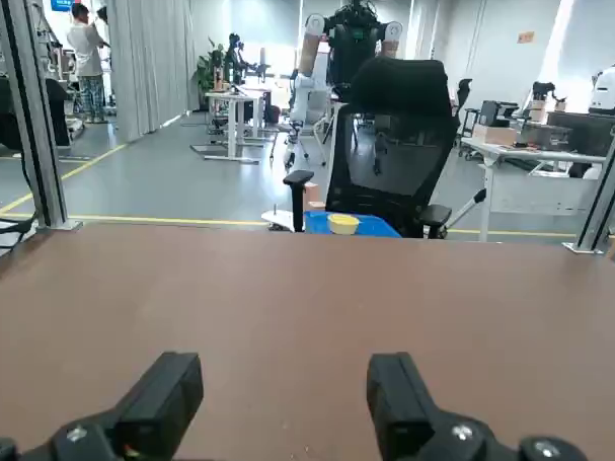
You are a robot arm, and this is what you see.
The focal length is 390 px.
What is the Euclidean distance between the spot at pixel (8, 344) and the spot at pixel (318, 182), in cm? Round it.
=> Approximately 335 centimeters
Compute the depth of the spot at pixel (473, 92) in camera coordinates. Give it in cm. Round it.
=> Approximately 532 centimeters
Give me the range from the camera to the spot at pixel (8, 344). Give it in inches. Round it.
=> Approximately 18 inches
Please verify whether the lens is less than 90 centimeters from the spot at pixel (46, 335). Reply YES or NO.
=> YES
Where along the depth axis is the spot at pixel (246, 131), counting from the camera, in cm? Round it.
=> Approximately 537 centimeters
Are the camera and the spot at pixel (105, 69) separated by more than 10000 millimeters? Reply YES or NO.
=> NO
